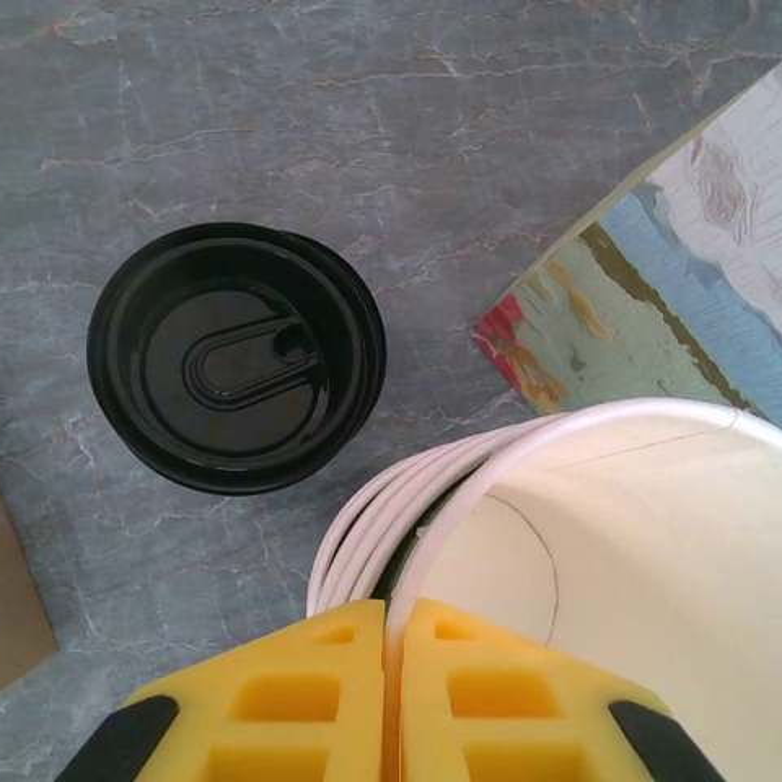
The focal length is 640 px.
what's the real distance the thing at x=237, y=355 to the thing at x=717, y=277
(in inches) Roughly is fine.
6

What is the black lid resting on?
The black lid is resting on a grey, marble-patterned surface.

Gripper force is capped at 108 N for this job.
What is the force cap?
108 N

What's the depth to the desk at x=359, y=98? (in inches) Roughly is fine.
12

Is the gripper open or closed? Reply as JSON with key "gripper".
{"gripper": "closed"}

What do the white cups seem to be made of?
The white cups seem to be made of paper.

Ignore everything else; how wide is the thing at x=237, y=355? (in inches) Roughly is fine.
4

